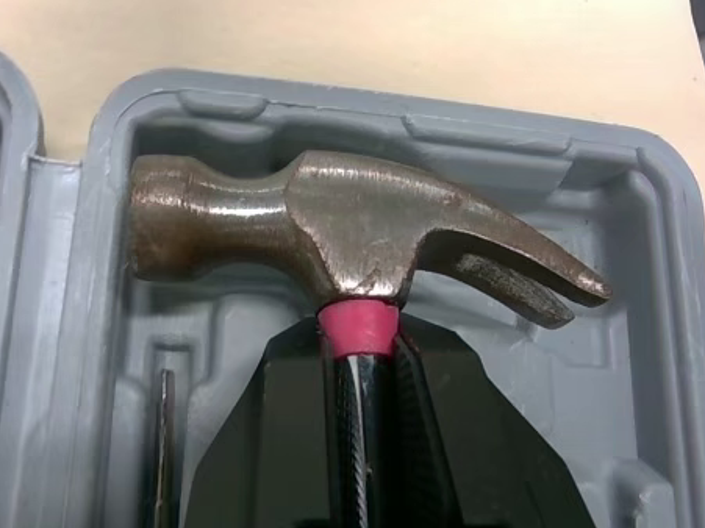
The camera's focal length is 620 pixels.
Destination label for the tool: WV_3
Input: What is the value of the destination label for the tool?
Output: WV_3
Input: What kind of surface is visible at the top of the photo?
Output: A pale, light-coloured flat surface
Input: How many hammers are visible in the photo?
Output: One
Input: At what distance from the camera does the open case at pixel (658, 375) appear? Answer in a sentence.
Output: The camera is 12.1 centimetres from the open case at pixel (658, 375).
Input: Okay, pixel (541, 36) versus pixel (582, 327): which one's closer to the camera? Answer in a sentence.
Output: Pixel (582, 327) is nearer the lens.
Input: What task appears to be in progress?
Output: Gripping or handling a hammer
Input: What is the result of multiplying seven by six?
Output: Forty-two
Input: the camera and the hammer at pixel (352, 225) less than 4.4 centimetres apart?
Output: No
